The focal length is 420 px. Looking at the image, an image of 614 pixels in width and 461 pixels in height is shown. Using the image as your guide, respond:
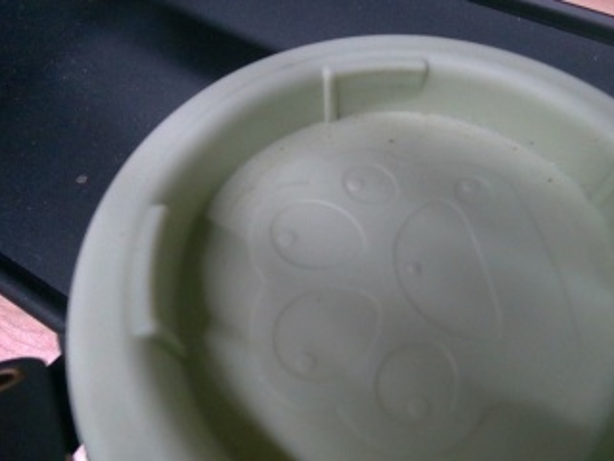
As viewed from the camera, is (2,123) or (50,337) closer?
(50,337)

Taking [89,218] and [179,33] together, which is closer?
[89,218]

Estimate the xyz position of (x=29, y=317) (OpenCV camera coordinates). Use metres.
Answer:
(-0.094, 0.030, 0.150)

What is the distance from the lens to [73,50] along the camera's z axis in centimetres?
18.5

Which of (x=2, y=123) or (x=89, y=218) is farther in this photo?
(x=2, y=123)

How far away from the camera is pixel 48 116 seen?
6.70 inches

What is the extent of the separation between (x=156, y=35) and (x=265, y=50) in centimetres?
4.9

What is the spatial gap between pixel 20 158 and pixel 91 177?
3.0 centimetres

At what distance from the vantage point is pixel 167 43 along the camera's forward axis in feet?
0.60

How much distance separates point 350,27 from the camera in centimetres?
17.7

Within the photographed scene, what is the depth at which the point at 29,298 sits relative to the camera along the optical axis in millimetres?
129

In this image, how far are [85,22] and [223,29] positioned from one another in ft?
0.21

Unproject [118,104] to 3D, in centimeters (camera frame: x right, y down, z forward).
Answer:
(-7.3, -4.9, 17.0)

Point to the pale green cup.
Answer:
(417,260)

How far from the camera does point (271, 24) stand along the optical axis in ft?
0.60

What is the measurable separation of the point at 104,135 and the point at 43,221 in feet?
0.13

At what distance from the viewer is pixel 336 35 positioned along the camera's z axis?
17.6cm

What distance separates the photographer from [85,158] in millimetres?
159
